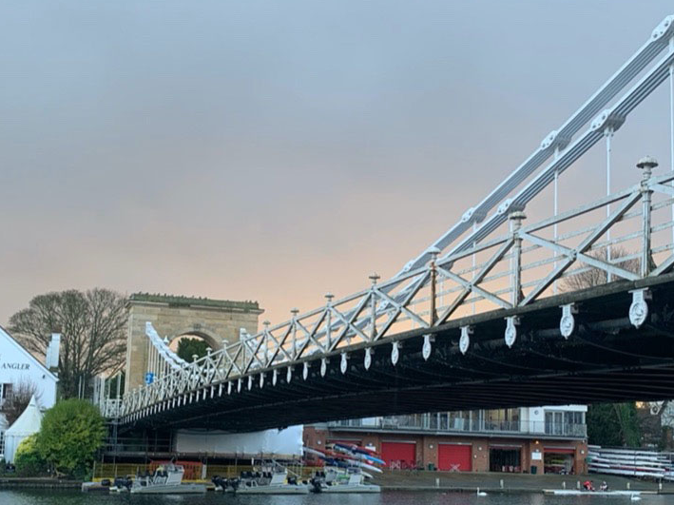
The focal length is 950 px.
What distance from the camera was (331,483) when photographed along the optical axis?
211 ft

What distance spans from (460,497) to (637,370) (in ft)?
147

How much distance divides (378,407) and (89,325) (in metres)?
49.3

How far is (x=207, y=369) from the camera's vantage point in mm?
42124

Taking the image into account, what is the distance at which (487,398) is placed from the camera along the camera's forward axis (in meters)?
25.9

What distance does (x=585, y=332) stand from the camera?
15.2 m

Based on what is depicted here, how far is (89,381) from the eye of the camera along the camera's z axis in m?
75.0

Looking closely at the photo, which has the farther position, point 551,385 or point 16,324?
point 16,324

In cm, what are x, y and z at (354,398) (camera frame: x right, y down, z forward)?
(55, 470, 3029)

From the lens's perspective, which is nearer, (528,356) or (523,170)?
(528,356)

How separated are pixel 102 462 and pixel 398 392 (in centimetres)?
3913

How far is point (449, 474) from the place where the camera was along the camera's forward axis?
7487 cm

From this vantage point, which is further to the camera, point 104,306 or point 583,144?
point 104,306

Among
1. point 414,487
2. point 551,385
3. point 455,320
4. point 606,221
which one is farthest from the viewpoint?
point 414,487

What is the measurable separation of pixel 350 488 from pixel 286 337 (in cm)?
3649

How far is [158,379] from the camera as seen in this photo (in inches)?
2198

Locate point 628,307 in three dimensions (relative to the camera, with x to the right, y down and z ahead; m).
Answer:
(4.39, 0.83, 14.24)

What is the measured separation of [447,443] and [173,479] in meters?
29.3

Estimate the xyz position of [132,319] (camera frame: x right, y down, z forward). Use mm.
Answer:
(-15817, 5209, 73952)

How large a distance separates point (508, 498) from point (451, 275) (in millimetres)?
46023

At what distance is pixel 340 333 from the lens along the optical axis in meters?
24.0

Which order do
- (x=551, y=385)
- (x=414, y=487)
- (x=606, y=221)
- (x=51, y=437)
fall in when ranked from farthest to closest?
(x=414, y=487)
(x=51, y=437)
(x=551, y=385)
(x=606, y=221)

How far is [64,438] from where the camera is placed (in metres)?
53.1
